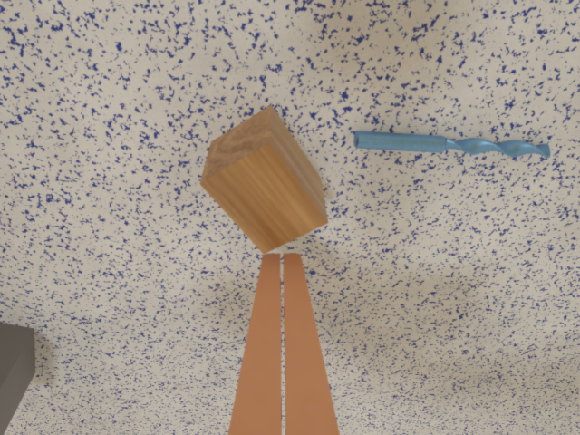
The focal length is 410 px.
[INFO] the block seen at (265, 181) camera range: 13.8 centimetres.
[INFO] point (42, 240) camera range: 19.1 centimetres.
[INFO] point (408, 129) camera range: 16.2 centimetres.
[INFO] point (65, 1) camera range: 13.1 centimetres.
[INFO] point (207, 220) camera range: 18.7 centimetres.
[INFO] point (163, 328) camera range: 23.4 centimetres.
